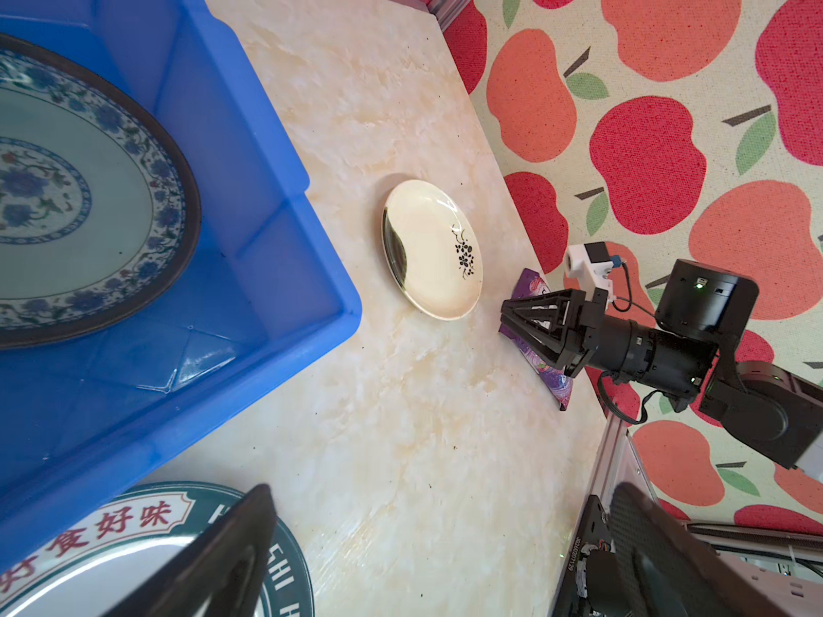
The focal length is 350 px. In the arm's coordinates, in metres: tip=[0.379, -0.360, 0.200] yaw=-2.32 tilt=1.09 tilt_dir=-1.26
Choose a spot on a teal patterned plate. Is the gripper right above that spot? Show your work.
Teal patterned plate: pixel (53, 198)
Where the gripper would land: (240, 482)
Error right in the picture ≈ -0.121 m
Error up in the picture ≈ 0.128 m
Picture right, in the arm's axes = (cos(yaw), sin(yaw)) = (cos(-2.32), sin(-2.32)) = (-0.681, -0.732)
Picture up, in the arm's axes = (-sin(yaw), cos(yaw)) = (0.732, -0.681)
Move = error right × picture right + error up × picture up = -0.121 × (-0.681, -0.732) + 0.128 × (0.732, -0.681) = (0.176, 0.001) m
Target = tip + move = (0.379, -0.360) + (0.176, 0.001) = (0.555, -0.359) m
Distance to move = √(0.176² + 0.001²) = 0.176 m
Lined up (within 0.02 m)? 0.176 ≥ 0.02, so no
